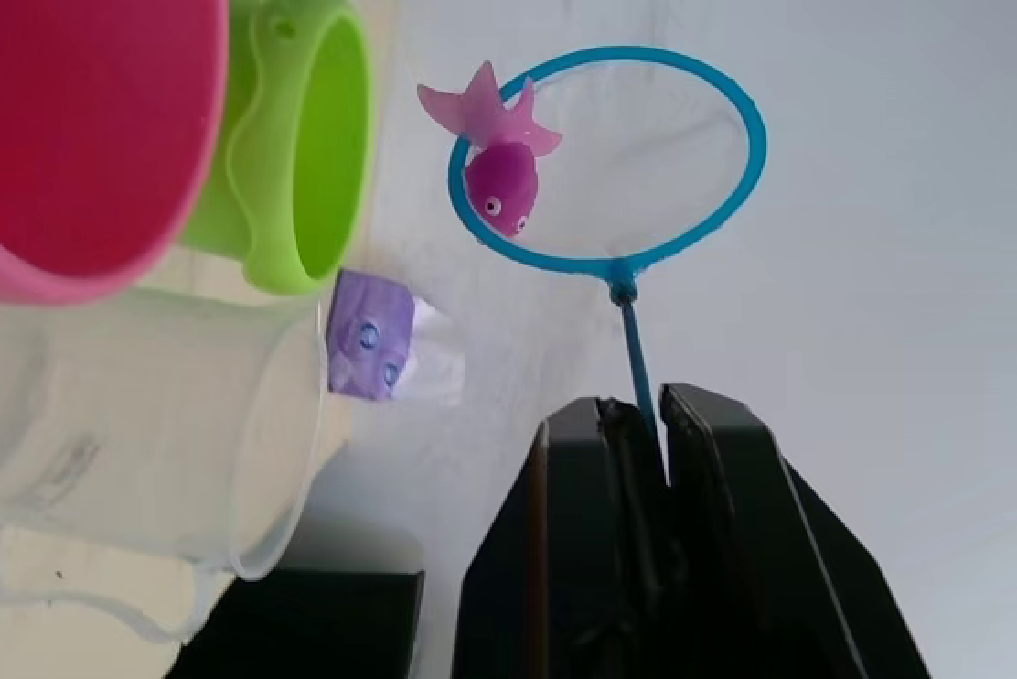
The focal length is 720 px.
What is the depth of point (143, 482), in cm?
22.7
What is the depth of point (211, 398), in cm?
22.3
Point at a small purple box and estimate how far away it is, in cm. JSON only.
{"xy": [372, 319], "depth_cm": 65.2}
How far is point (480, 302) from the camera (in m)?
0.737
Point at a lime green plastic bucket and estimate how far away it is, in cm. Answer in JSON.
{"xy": [278, 209], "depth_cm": 25.0}
